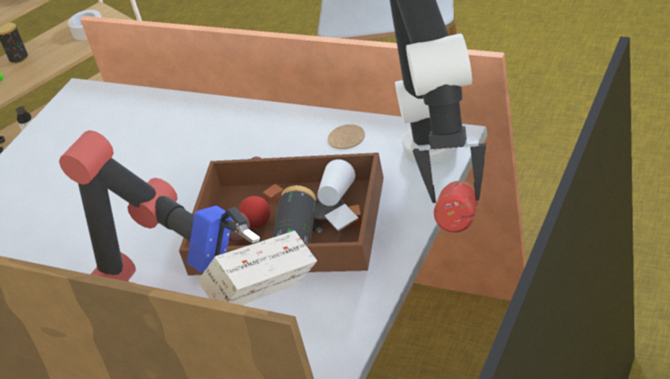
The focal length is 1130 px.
Input: From the camera, how far is the coaster at x=346, y=136? Answer in m.
Output: 2.72 metres
Input: Tell me the distance between the cup at x=335, y=181 and the coaster at x=346, y=136. Answer in m.
Output: 0.28 metres
Input: What depth would a depth sensor at the camera report for the cup at x=335, y=181? Answer in m.
Output: 2.46 metres
Input: What's the range from the camera to pixel x=224, y=9? Answer in m.
Output: 4.77 metres
Input: Work out how far the jar at x=295, y=212 is from the camera's viewpoint. Answer in m.
Output: 2.40 metres
Input: In the actual world, pixel x=412, y=1 is how far from pixel x=58, y=129? Answer in m.
Output: 1.22 metres
